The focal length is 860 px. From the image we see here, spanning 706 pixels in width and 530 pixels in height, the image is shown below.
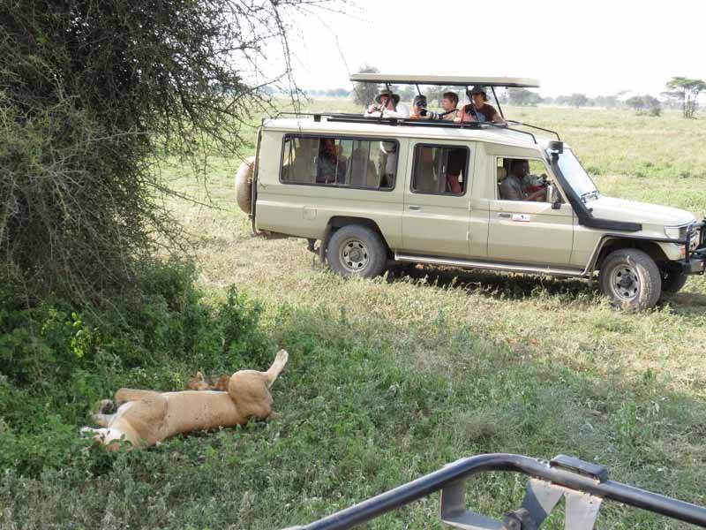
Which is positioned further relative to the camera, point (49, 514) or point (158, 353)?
point (158, 353)

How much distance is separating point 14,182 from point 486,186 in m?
5.71

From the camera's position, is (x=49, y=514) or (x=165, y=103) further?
(x=165, y=103)

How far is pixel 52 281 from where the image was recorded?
6.08 m

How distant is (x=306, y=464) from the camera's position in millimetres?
4797

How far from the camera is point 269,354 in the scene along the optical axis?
6.70 m

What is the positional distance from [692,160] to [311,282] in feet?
67.5

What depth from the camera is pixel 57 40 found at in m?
5.71

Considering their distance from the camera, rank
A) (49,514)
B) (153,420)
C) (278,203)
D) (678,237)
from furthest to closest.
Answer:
(278,203)
(678,237)
(153,420)
(49,514)

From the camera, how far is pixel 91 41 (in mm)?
5855

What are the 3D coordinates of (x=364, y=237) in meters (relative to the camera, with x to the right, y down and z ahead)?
(0.13, -0.32, 9.93)

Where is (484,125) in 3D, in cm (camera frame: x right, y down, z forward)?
(148, -157, 970)

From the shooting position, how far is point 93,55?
19.3 feet

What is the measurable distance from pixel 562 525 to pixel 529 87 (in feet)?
22.2

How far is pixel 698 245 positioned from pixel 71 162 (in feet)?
21.6

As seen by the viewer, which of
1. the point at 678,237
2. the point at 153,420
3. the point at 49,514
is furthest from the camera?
the point at 678,237

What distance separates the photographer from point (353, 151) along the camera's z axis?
10.0 metres

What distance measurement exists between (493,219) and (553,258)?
761 mm

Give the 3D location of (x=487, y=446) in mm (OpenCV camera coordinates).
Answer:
(819, 1104, 5242)

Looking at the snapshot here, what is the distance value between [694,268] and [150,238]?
5.43m

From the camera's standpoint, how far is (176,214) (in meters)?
13.6

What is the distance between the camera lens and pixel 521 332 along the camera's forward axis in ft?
25.8

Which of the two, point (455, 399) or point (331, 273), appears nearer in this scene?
point (455, 399)
